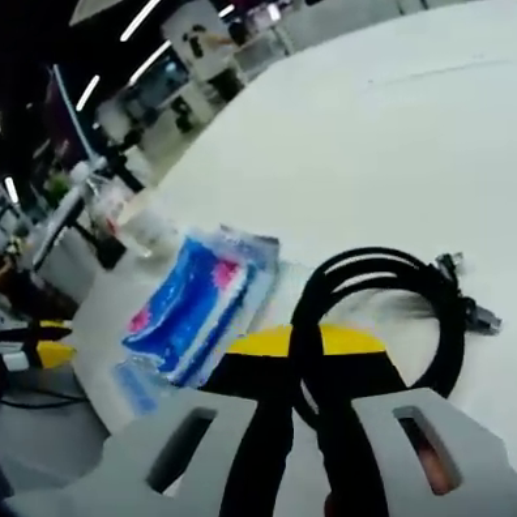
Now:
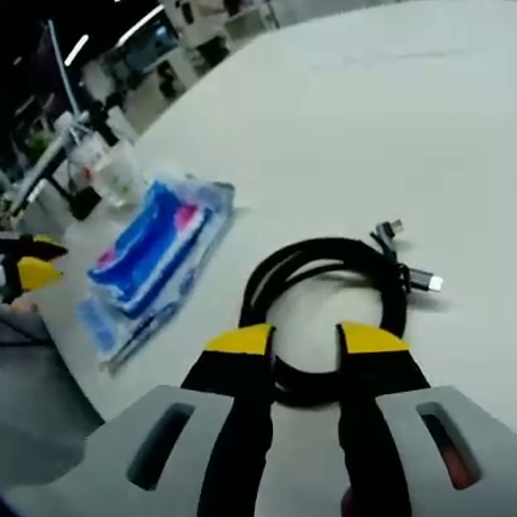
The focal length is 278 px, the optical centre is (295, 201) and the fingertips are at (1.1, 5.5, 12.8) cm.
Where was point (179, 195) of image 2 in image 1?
[216, 251]
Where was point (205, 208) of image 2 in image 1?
[247, 264]
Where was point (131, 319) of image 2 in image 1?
[177, 387]
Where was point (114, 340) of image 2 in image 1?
[159, 407]
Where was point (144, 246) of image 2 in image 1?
[183, 308]
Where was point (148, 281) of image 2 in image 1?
[191, 348]
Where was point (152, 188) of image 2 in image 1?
[185, 246]
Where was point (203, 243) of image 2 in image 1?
[249, 305]
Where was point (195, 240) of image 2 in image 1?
[240, 302]
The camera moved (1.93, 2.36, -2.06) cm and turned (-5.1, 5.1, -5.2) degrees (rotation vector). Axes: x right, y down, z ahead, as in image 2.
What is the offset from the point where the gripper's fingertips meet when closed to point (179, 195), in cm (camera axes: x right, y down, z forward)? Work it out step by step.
Same point in image 1: (216, 251)
Lens distortion: too large to triangulate
Depth ≈ 28.7 cm
Right of the camera ≈ -12.9 cm
Down from the camera ≈ -0.7 cm
From the fingertips = (right, down, depth) − fingertips = (-12.9, -0.7, 28.7) − (1.1, 5.5, 12.8) = (-14.0, -6.2, 15.9) cm
Would the fingertips close on that exact spot? no
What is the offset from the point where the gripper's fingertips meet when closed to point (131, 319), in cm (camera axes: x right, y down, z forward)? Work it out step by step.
Same point in image 1: (177, 387)
Lens distortion: too large to triangulate
Depth ≈ 20.0 cm
Right of the camera ≈ -14.7 cm
Down from the camera ≈ 10.5 cm
From the fingertips = (right, down, depth) − fingertips = (-14.7, 10.5, 20.0) − (1.1, 5.5, 12.8) = (-15.8, 5.0, 7.2) cm
Would the fingertips close on that exact spot? no
